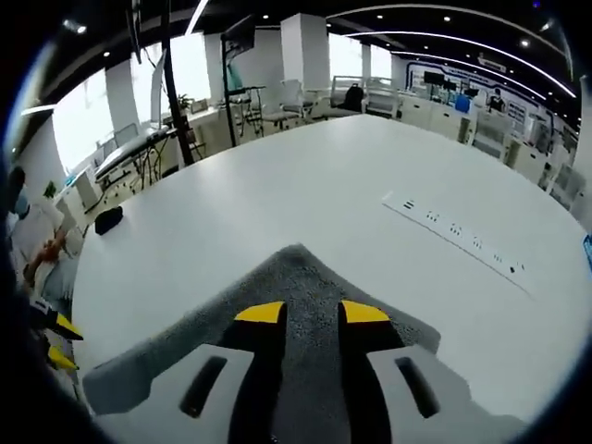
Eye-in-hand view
(1) Is the gap between the camera and the towel seen at (305, 277) smaller than 45 cm? Return JSON.
Solution: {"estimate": true}
(2) Give the depth of the spot at (305, 276) relative to the camera. Give it in cm. A rough figure will do. Return JSON.
Solution: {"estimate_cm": 19}
(3) How far into the scene is the spot at (358, 262), counting from the camera, in cm? A rough figure will do. Return JSON.
Solution: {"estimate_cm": 20}
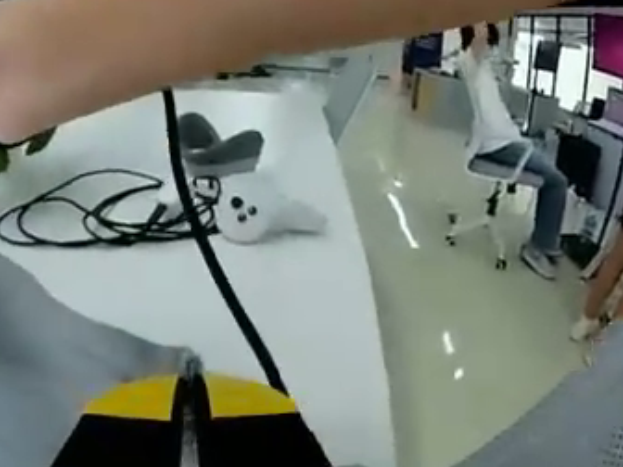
(4) Is the gap between the camera and the spot at (368, 149) smaller than 300 cm? Return JSON.
Solution: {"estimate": false}
(5) Give the depth of the spot at (457, 176) relative to the camera. Give it in cm. A rough figure will do. Return JSON.
Solution: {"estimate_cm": 336}
(6) How far into the scene is the spot at (403, 239), counting from the camera, in cm? A rough figure will do. Return JSON.
Solution: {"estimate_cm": 227}
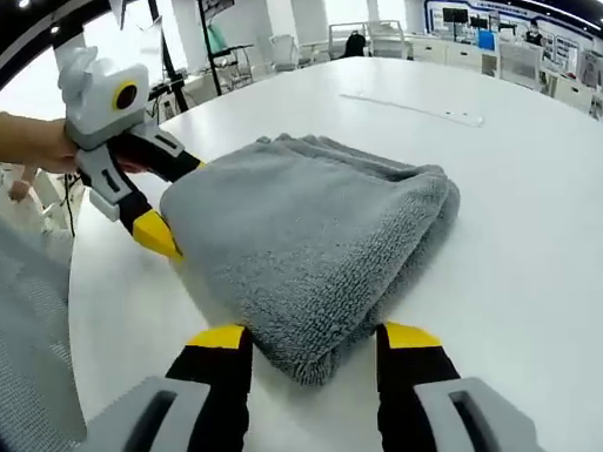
(7) Is the gap between the camera and the towel seen at (312, 241) smaller than 7 cm? Return JSON.
Solution: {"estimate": false}
(8) Give the depth of the spot at (390, 253) relative to the camera. Give it in cm. A rough figure will do. Return JSON.
Solution: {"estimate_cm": 12}
(9) How far into the scene is the spot at (152, 234), counting from the camera, in cm? A rough figure will do. Return JSON.
Solution: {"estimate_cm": 16}
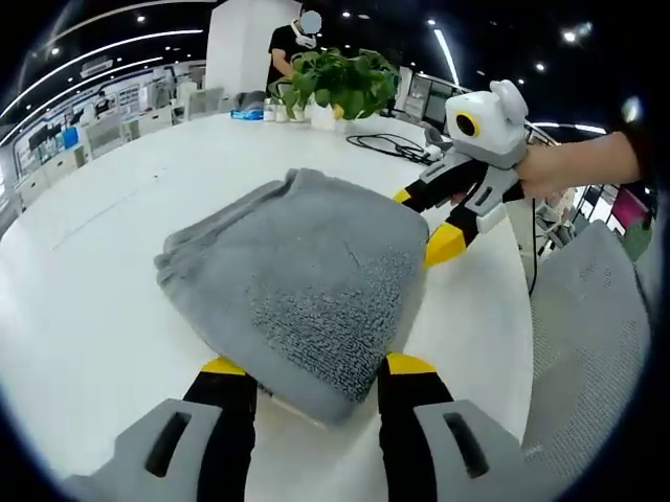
(10) Is the gap between the camera and the potted plant seen at (337, 82) smaller than 30 cm? Return JSON.
Solution: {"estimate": false}
(11) Give the depth of the spot at (516, 237) relative to the camera. Give it in cm. A rough figure will do. Return JSON.
Solution: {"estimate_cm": 32}
(12) How far into the scene is the towel seen at (298, 282), counting from the camera, in cm? A rough figure will do. Return JSON.
Solution: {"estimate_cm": 13}
